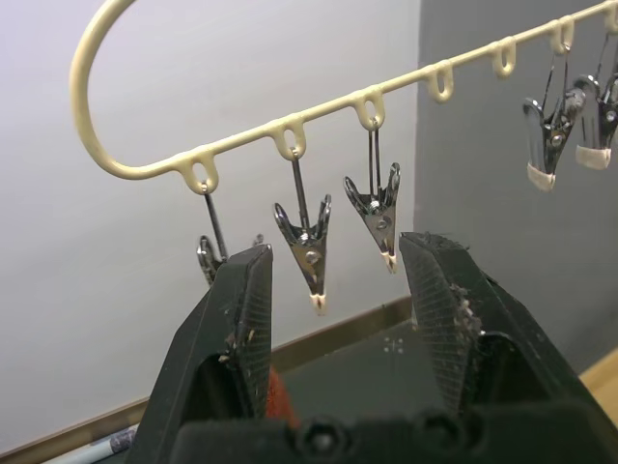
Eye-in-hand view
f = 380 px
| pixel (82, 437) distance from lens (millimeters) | 949 |
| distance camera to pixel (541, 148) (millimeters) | 216 |
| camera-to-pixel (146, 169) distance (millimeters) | 126 |
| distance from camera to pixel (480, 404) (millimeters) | 69 |
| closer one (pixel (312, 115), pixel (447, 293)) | pixel (447, 293) |
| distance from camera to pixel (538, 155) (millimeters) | 219 |
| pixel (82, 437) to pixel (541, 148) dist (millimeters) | 1179 |
